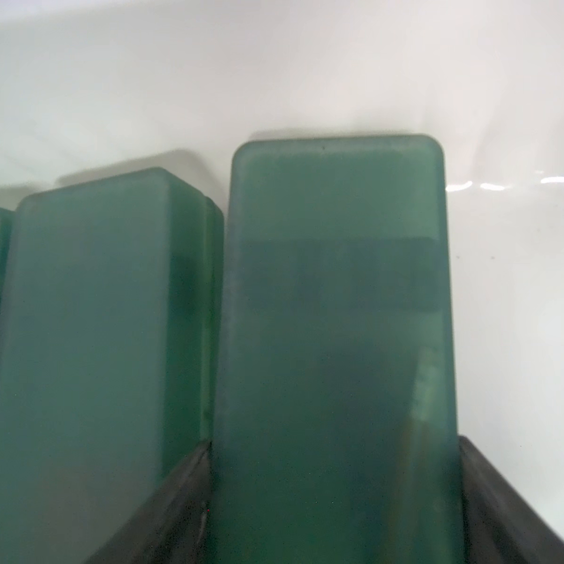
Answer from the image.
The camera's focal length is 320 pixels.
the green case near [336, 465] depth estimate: 80 millimeters.
